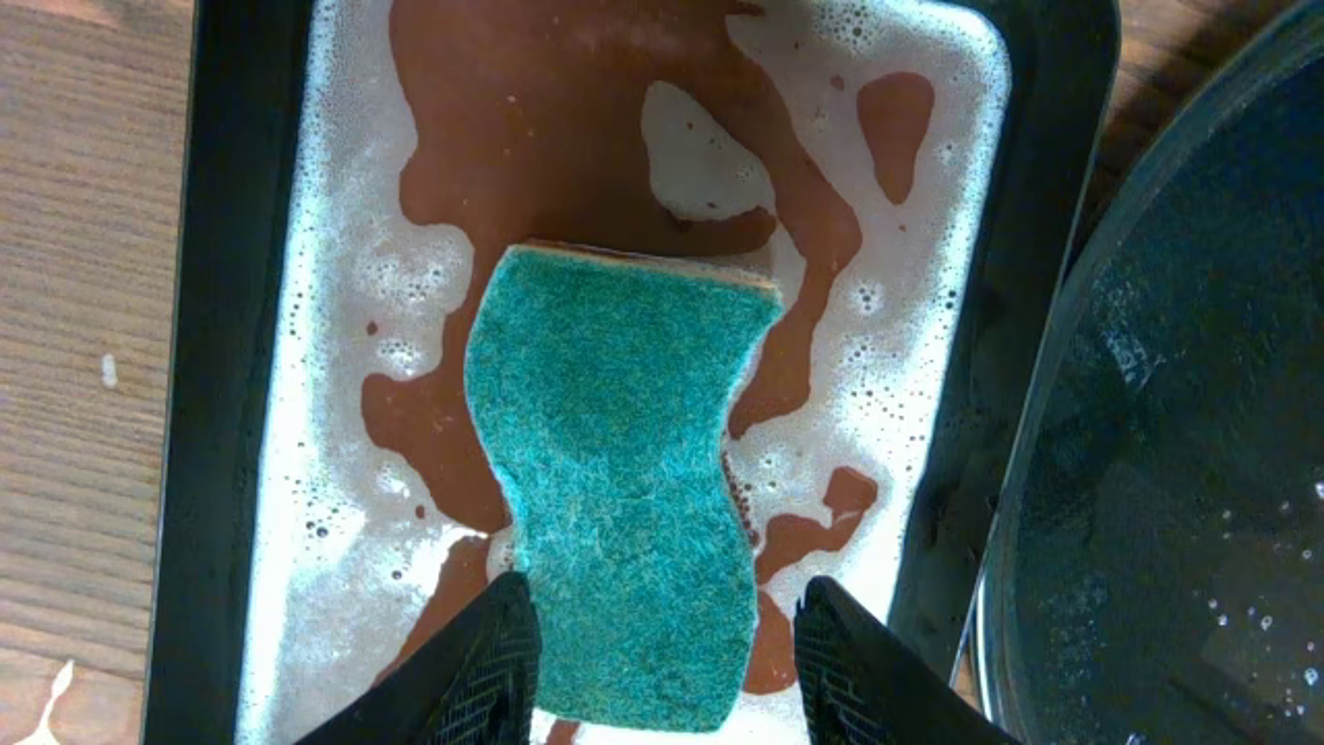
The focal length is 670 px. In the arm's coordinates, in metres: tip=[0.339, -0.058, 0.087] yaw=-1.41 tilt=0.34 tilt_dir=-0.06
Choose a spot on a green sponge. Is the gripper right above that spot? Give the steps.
Green sponge: pixel (613, 340)
Spot straight below the gripper: (642, 479)
Gap right in the image: about -0.007 m
Gap up in the image: about 0.034 m
Image right, in the arm's axes = (cos(yaw), sin(yaw)) = (cos(-1.41), sin(-1.41)) = (0.160, -0.987)
Image up, in the arm's axes = (-sin(yaw), cos(yaw)) = (0.987, 0.160)
Move = gap right * image right + gap up * image up = -0.007 * (0.160, -0.987) + 0.034 * (0.987, 0.160) = (0.032, 0.012) m
Target = tip + move = (0.339, -0.058) + (0.032, 0.012) = (0.371, -0.046) m
Distance to move = sqrt(0.032^2 + 0.012^2) = 0.034 m
Lined up (within 0.02 m)? 0.034 >= 0.02, so no
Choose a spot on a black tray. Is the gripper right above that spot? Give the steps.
Black tray: pixel (251, 34)
Spot straight below the gripper: (642, 479)
Gap right in the image: about -0.092 m
Gap up in the image: about 0.103 m
Image right, in the arm's axes = (cos(yaw), sin(yaw)) = (cos(-1.41), sin(-1.41)) = (0.160, -0.987)
Image up, in the arm's axes = (-sin(yaw), cos(yaw)) = (0.987, 0.160)
Move = gap right * image right + gap up * image up = -0.092 * (0.160, -0.987) + 0.103 * (0.987, 0.160) = (0.087, 0.107) m
Target = tip + move = (0.339, -0.058) + (0.087, 0.107) = (0.426, 0.049) m
Distance to move = sqrt(0.087^2 + 0.107^2) = 0.138 m
Lined up (within 0.02 m)? 0.138 >= 0.02, so no
